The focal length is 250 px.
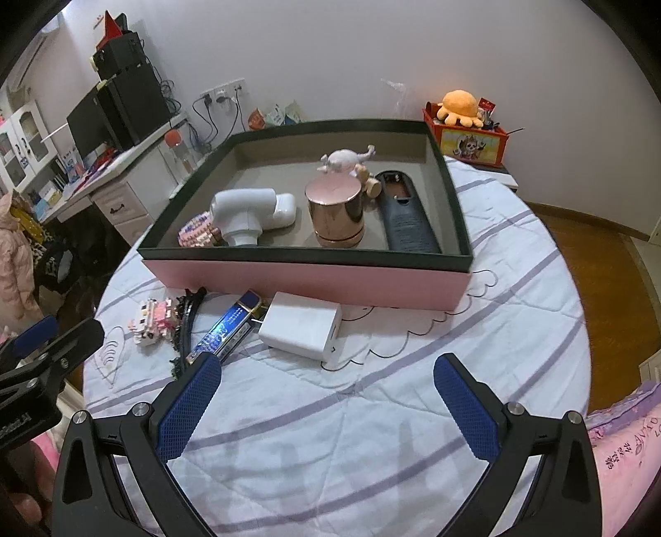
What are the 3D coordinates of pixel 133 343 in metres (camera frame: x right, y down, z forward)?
(-0.196, 0.062, 0.201)

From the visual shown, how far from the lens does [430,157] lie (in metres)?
0.26

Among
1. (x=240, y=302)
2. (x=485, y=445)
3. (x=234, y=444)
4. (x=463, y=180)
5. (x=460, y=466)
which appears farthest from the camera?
(x=463, y=180)

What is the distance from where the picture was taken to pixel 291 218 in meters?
0.24

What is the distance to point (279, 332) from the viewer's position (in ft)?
0.56

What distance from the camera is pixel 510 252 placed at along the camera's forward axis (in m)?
0.20

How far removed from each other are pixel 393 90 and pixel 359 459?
42.09 inches

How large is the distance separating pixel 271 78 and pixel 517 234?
3.747 feet

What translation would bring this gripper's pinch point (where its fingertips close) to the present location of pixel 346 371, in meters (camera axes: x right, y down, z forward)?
(0.013, 0.024, 0.037)

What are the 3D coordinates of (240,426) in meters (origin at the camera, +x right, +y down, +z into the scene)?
(-0.060, 0.100, 0.152)

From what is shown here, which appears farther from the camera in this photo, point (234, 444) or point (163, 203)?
point (163, 203)

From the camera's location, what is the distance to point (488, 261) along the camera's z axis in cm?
19.5

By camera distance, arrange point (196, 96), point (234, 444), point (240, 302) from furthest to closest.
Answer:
point (196, 96) > point (240, 302) > point (234, 444)

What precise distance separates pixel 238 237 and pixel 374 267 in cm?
12.5

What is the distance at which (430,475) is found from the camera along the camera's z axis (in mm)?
113

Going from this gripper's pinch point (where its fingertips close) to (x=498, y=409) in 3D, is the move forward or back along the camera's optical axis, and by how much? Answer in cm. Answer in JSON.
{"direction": "back", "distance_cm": 6.7}

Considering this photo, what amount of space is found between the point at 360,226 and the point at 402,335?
9.9 centimetres

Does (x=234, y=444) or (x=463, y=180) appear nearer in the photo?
(x=234, y=444)

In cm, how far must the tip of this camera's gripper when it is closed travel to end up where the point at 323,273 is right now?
5.9

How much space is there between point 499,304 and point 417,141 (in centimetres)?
23.1

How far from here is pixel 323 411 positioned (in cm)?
15.2

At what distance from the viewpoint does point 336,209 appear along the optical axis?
0.19 meters

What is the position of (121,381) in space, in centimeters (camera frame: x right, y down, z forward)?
(-20.2, 9.7, 17.7)

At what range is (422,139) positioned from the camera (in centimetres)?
27.6

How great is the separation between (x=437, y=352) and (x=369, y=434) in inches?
2.86

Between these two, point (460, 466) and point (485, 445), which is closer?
point (485, 445)

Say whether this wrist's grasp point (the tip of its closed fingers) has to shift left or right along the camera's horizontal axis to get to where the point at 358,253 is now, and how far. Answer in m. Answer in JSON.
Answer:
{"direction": "right", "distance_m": 0.019}
